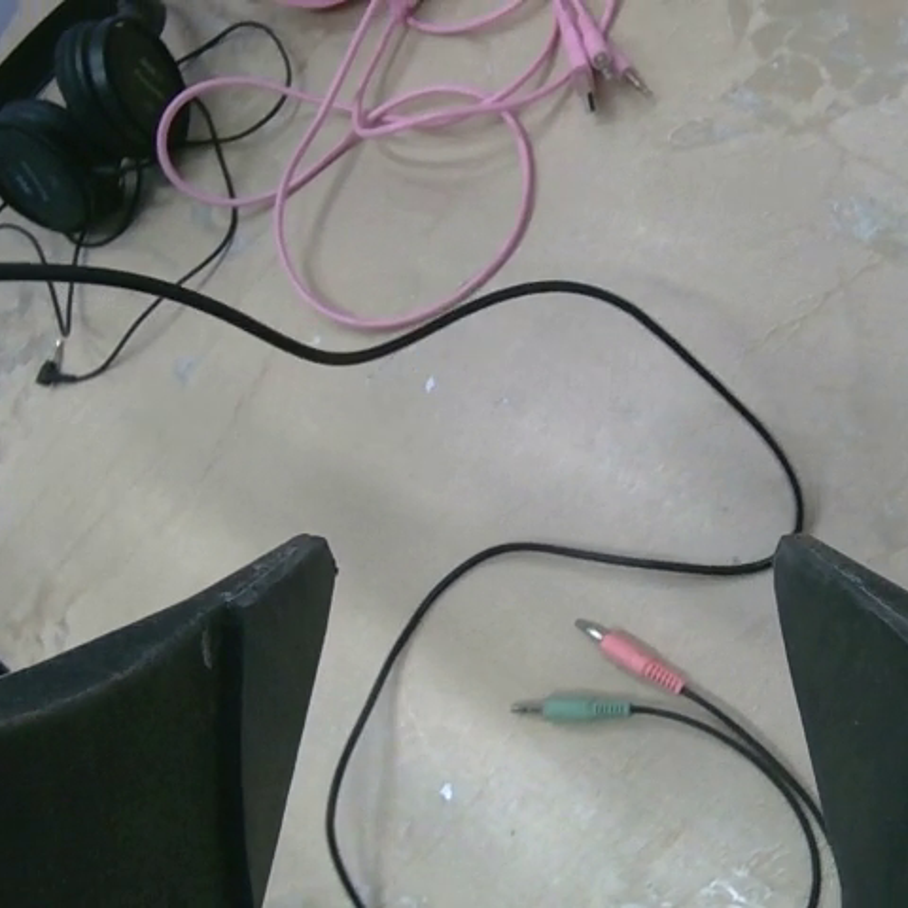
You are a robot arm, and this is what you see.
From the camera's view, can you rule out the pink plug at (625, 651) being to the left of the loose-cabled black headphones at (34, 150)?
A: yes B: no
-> A
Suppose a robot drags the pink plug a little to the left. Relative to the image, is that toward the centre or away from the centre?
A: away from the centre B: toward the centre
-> B
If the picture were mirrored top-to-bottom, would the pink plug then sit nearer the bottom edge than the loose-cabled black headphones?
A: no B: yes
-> A
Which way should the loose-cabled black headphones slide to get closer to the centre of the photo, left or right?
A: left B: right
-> B
